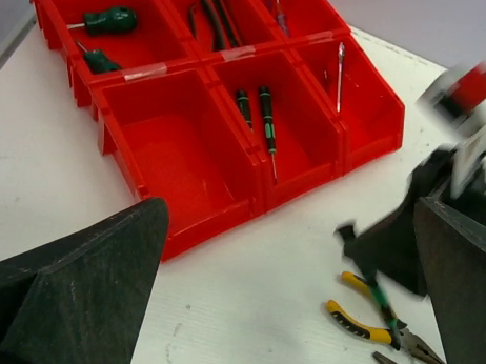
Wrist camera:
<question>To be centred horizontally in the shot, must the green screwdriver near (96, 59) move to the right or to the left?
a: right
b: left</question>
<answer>a</answer>
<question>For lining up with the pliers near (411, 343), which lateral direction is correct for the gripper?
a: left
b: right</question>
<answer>b</answer>
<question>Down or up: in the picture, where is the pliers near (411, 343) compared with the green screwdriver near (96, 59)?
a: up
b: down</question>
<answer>b</answer>
